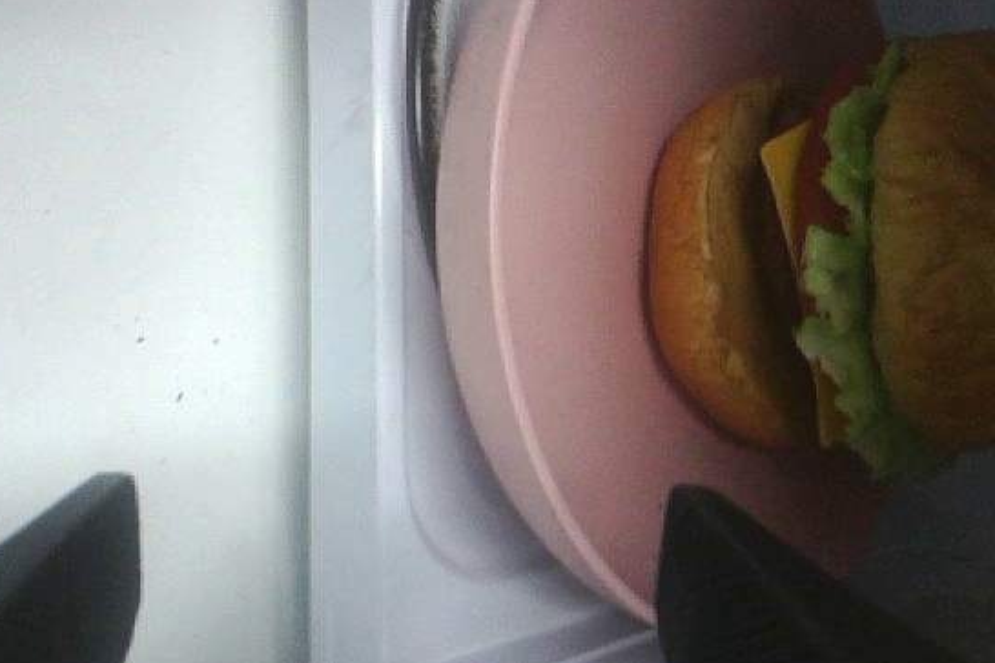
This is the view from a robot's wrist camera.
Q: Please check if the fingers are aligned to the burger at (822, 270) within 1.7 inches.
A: No
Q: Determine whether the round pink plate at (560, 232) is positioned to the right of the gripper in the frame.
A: Yes
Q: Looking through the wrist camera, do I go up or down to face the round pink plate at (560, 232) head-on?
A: Up
